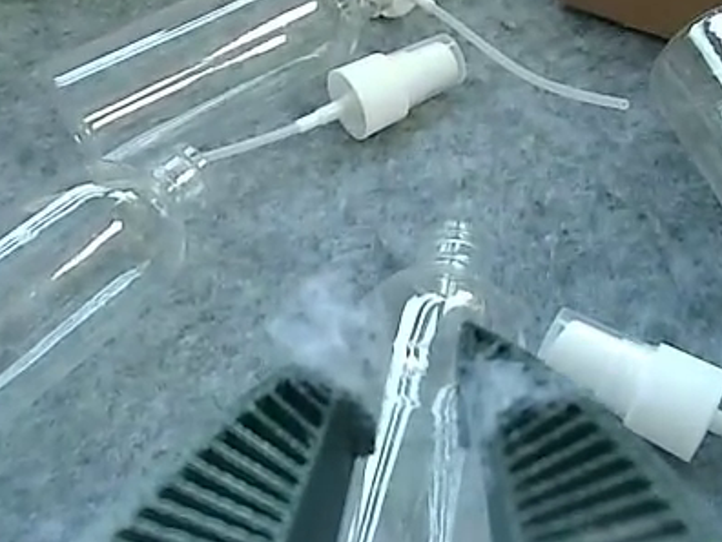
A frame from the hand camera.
(1) The spot at pixel (228, 312) is further than the spot at pixel (688, 407) by how much, in m? A rough figure will do.
Solution: 0.05 m
(2) how far away is the spot at pixel (22, 334) from the camera in this shot
a) 0.37 m
b) 0.15 m
c) 0.23 m
Solution: c
(3) What's the depth of the spot at pixel (719, 223) in this frame?
a) 0.42 m
b) 0.23 m
Solution: b
(4) What's the distance to the spot at pixel (81, 148) from the camera position?
a) 0.27 m
b) 0.06 m
c) 0.13 m
d) 0.57 m
Solution: a
